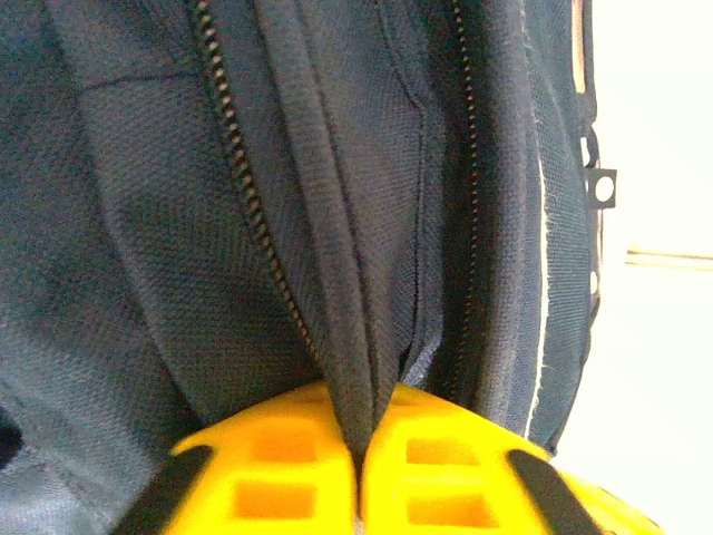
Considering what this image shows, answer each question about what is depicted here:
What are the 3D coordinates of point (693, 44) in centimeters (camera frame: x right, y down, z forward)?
(32.7, -21.4, 41.7)

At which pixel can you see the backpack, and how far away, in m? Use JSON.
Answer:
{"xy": [167, 223], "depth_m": 0.074}

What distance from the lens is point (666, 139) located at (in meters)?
0.530

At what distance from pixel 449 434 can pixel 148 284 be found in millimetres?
58

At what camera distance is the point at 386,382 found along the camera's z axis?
0.077 m

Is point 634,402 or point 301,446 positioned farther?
point 634,402

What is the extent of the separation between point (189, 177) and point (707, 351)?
0.826m

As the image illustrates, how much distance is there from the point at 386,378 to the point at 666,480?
0.751m

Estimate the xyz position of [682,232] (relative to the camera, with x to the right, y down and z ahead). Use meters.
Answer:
(0.515, -0.052, 0.679)

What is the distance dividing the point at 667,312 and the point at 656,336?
0.045 m

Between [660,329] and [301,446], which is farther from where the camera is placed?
[660,329]

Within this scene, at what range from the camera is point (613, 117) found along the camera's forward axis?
1.751ft

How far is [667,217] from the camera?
661 millimetres

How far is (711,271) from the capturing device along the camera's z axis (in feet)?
2.307

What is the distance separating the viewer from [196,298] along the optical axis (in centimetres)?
8.0

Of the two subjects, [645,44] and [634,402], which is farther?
[634,402]

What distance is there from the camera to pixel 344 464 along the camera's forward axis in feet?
0.200

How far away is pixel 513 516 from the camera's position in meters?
0.051
